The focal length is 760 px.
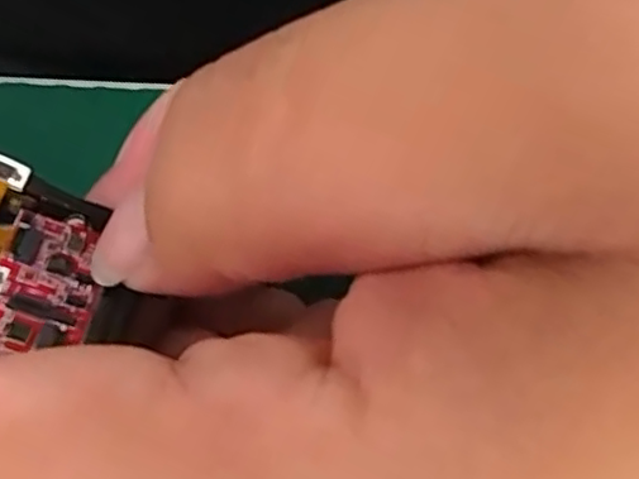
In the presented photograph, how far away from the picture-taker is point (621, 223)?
62mm

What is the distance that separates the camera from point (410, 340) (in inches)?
2.45

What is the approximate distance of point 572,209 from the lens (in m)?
0.063

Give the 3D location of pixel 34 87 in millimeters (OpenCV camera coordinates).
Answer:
(-64, -35, 167)

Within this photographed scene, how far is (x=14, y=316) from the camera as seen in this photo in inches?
3.63

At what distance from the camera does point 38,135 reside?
0.565 ft

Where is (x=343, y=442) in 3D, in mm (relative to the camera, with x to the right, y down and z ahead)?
(2, 15, 57)

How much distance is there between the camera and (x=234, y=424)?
0.059 meters

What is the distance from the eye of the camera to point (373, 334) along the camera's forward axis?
0.065 metres

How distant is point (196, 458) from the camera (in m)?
0.058

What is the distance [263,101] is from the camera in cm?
7.3
